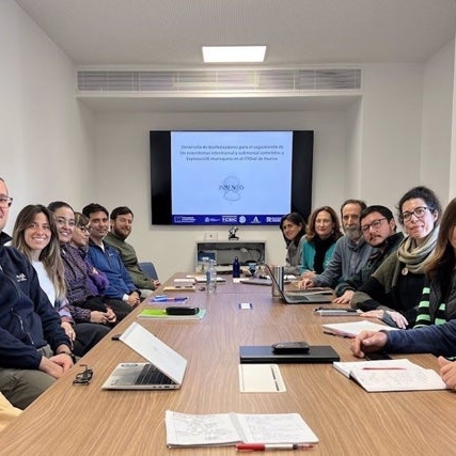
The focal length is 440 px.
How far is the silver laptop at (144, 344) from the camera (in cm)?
129.7
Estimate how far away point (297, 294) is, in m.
2.59
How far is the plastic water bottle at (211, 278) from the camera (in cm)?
293.9
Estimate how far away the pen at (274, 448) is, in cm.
93.5
